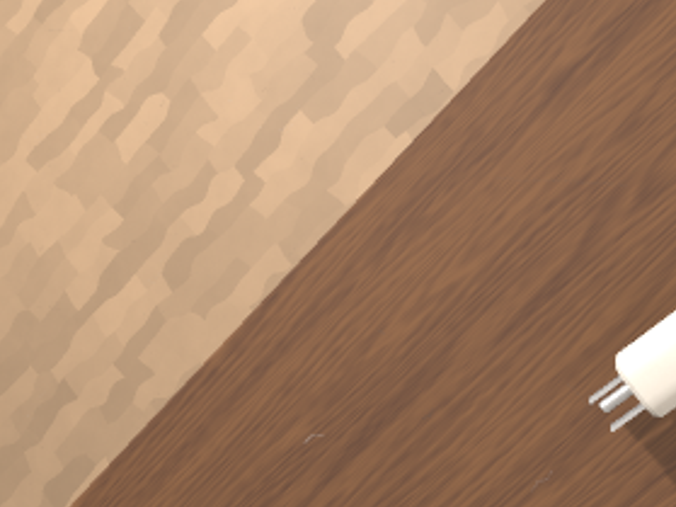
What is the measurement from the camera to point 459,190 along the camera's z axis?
0.315 meters

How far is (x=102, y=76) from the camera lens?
127.1cm

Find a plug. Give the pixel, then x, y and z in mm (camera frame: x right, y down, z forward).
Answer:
(667, 365), at (119, 40, 252)

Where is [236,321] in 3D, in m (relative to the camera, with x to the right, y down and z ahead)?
(-0.153, 0.103, 1.169)

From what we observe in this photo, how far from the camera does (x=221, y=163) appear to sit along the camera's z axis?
3.860ft

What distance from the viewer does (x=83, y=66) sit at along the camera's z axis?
4.223 ft

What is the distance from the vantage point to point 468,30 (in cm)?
100.4

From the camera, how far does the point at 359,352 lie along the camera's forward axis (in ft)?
1.101

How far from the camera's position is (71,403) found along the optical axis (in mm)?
1304

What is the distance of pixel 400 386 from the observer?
0.328 metres
